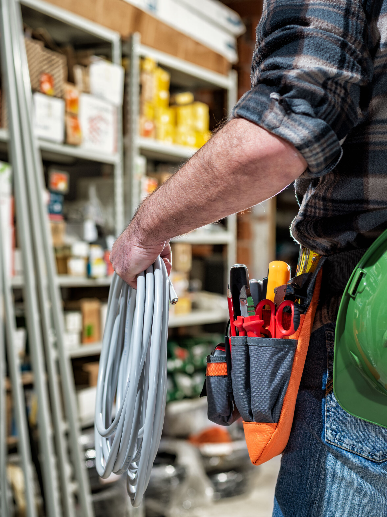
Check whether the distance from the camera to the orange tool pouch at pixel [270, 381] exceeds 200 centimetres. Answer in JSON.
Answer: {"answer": false}
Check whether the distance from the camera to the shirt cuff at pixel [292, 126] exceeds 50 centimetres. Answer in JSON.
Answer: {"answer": true}
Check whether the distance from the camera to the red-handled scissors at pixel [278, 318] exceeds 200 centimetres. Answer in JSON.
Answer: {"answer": false}
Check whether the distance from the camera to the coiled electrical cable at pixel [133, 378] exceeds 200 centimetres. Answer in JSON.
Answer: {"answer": false}
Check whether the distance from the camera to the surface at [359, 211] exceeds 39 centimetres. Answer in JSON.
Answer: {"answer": true}
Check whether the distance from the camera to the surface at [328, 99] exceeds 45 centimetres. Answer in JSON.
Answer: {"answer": true}
